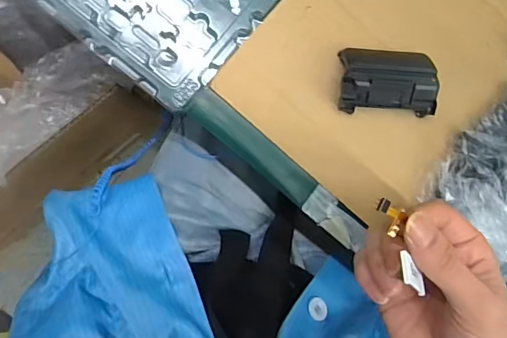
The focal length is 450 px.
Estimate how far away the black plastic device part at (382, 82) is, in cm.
33.1
